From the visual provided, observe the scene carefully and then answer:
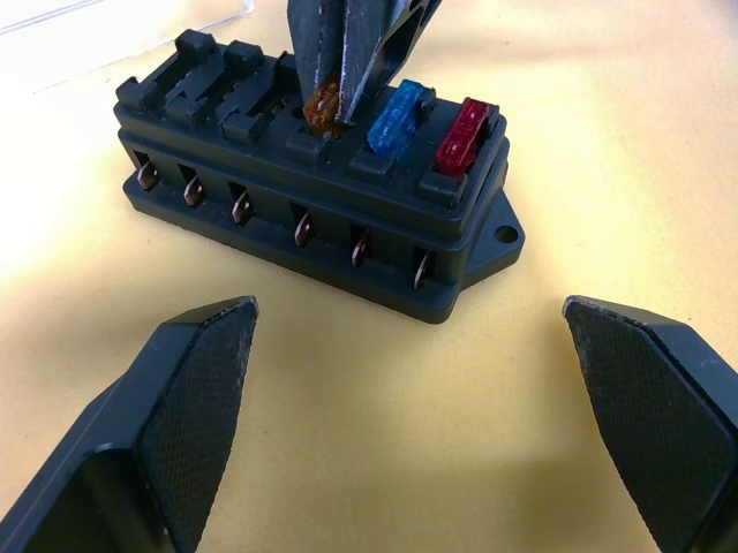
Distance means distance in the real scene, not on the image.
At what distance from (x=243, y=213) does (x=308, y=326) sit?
3.4 cm

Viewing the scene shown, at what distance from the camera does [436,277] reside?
10.7cm

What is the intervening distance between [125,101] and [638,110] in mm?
158

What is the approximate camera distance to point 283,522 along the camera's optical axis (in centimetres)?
9.0

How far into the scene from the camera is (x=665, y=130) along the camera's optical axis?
5.77 inches

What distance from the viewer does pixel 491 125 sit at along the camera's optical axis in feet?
0.334

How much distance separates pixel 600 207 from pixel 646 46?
0.283 feet

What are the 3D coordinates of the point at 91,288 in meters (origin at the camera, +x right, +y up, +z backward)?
(-0.076, -0.005, -0.123)

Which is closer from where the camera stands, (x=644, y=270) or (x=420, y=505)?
(x=420, y=505)

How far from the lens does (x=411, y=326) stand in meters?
0.113

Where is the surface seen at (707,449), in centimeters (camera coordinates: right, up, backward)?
(4.5, -2.4, -6.0)

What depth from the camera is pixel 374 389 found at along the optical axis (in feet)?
0.344

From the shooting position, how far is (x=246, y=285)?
4.84 inches

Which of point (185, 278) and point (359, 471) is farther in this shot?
point (185, 278)

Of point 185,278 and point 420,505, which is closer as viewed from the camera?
point 420,505

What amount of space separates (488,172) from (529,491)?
69 mm

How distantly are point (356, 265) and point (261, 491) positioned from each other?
0.177ft

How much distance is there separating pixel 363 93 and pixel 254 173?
0.032 metres

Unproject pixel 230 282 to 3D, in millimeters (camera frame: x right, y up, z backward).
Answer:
(-38, -3, -124)

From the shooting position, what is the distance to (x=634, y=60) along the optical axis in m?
0.167

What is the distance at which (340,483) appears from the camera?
0.308 feet
